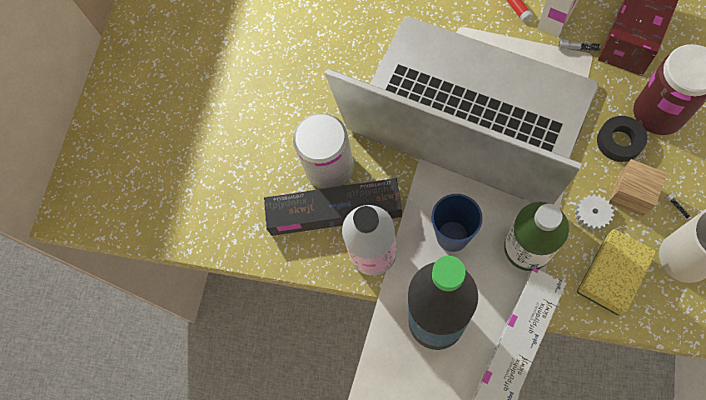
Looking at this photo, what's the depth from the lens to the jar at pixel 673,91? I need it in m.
Maybe 0.833 m.
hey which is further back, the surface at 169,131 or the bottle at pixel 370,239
The surface at 169,131 is farther.
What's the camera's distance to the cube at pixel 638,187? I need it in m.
The cube at pixel 638,187 sits about 0.859 m away.
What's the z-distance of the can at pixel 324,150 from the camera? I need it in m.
Its depth is about 0.850 m.
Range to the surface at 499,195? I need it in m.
That's 0.923 m.
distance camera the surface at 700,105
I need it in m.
Maybe 0.850 m.
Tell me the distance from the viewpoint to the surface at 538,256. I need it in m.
Approximately 0.808 m.
